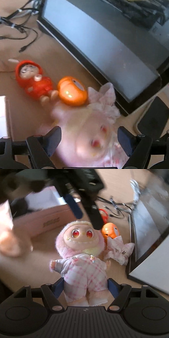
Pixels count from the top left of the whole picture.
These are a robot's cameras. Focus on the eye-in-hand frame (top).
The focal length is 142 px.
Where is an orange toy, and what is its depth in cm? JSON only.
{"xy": [71, 93], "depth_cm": 23.2}
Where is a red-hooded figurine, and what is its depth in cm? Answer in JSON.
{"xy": [31, 79], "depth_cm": 21.6}
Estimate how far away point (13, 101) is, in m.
0.226
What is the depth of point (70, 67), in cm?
31.7
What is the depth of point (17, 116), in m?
0.216
